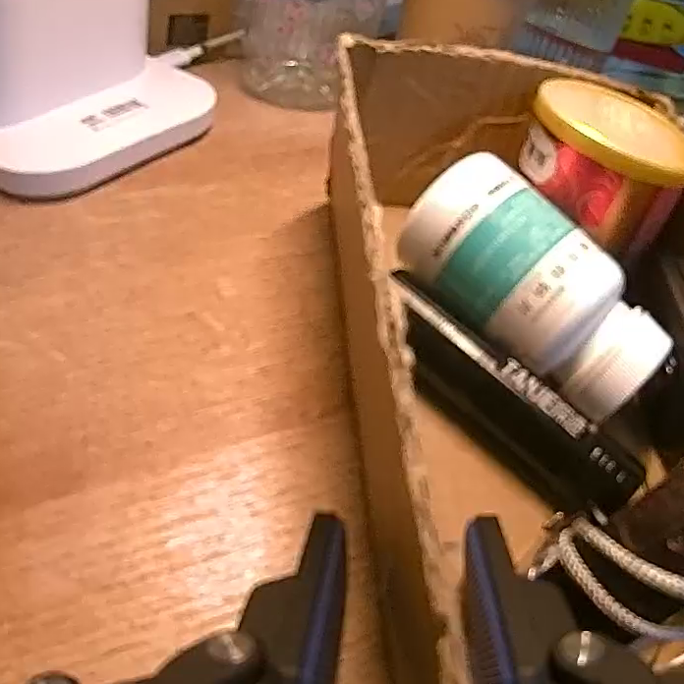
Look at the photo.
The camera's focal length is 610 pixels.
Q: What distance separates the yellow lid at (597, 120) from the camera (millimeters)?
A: Approx. 159 mm.
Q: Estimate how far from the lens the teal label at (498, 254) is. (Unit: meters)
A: Approx. 0.147 m.
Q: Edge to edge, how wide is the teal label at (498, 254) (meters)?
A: Approx. 0.018 m.
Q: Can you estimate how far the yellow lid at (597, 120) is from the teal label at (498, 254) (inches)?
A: Approx. 2.3 in.
